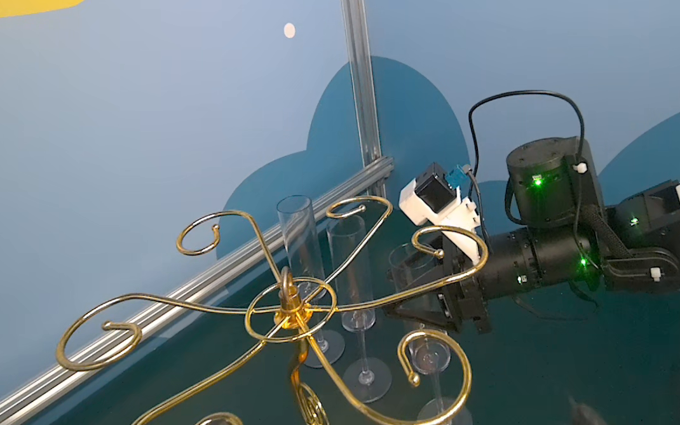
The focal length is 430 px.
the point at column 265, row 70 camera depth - 0.778 m
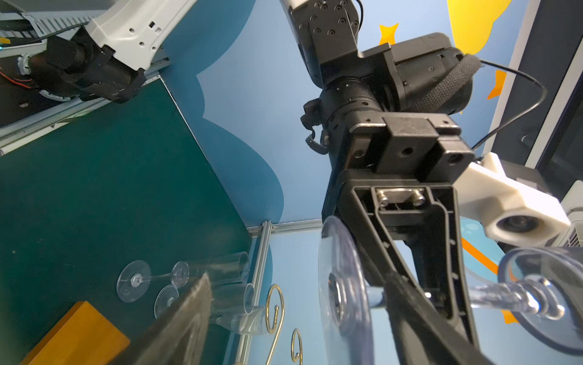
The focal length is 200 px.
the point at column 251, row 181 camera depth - 0.849 m
